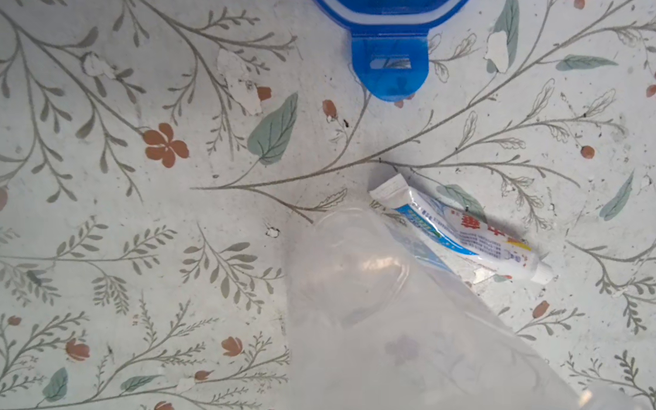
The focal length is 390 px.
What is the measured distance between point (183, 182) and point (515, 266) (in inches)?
6.92

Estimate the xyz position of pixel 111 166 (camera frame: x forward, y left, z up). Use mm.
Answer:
(184, 99, 15)

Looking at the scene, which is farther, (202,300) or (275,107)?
(202,300)

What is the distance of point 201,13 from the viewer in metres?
0.170

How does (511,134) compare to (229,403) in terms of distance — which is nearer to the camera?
(511,134)

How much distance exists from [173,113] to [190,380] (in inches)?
5.39

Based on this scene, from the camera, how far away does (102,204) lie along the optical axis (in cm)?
18.8

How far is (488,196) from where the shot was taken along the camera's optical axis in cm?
20.0

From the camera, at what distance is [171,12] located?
0.556 feet

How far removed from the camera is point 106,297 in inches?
7.88

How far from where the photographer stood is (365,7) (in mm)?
170

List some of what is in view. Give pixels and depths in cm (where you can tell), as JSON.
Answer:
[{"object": "cup", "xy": [409, 355]}, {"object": "toothpaste", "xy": [462, 230], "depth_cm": 19.9}]

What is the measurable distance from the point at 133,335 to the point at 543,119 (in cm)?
23.2

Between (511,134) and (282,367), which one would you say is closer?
(511,134)

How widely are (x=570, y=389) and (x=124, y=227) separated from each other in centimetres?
26.5

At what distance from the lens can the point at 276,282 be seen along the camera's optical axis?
20.4 centimetres

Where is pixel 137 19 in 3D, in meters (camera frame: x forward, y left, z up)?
(0.170, 0.077, 0.070)

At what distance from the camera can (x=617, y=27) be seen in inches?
7.17
